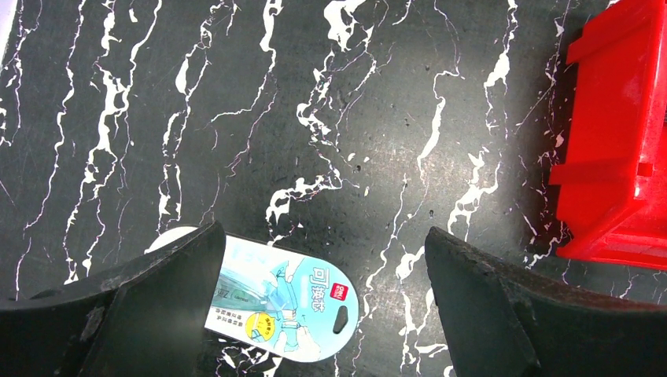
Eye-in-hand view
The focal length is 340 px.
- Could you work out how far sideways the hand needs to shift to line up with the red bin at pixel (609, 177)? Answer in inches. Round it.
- Approximately 6 in to the right.
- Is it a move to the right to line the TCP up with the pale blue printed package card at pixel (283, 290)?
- nope
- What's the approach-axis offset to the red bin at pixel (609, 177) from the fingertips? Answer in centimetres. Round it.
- Looks like 4 cm.
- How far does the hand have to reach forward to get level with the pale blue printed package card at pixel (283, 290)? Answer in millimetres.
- Estimated 25 mm.
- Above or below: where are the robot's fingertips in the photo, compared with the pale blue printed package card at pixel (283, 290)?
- In the photo, the robot's fingertips are above the pale blue printed package card at pixel (283, 290).
